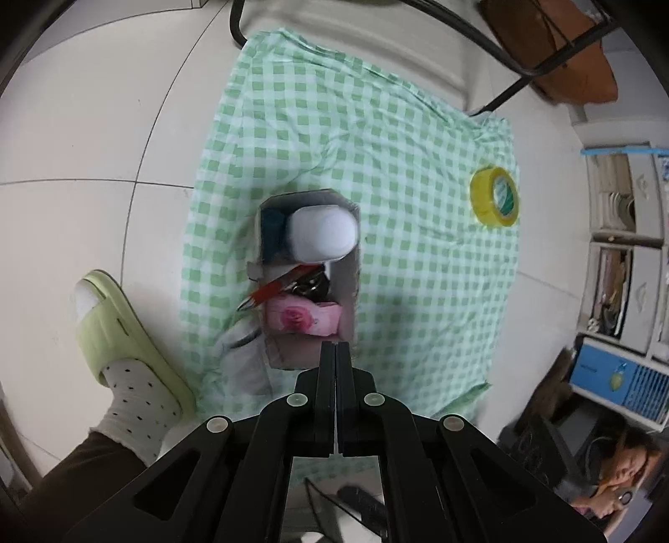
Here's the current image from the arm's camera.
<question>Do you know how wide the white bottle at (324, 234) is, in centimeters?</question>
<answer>6.2 cm</answer>
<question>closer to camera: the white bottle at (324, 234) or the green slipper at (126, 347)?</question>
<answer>the white bottle</answer>
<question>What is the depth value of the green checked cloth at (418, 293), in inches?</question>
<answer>16.1 in</answer>
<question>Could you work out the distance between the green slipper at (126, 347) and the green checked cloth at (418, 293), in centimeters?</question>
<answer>43.9 cm</answer>
